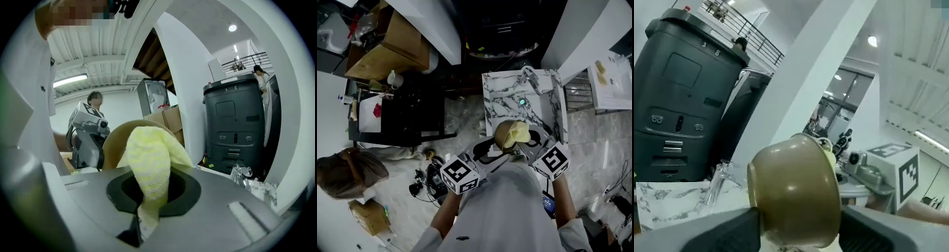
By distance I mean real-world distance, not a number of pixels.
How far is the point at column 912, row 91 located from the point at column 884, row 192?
353.5 cm
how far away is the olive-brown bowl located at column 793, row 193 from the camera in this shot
7.8 cm
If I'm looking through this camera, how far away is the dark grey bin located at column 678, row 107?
59.3 cm
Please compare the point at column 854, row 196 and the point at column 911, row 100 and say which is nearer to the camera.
the point at column 854, row 196
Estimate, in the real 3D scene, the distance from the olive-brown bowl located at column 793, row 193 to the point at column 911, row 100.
400.5 cm
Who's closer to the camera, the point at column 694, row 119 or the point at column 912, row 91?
the point at column 694, row 119
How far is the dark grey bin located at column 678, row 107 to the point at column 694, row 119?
11.5 cm
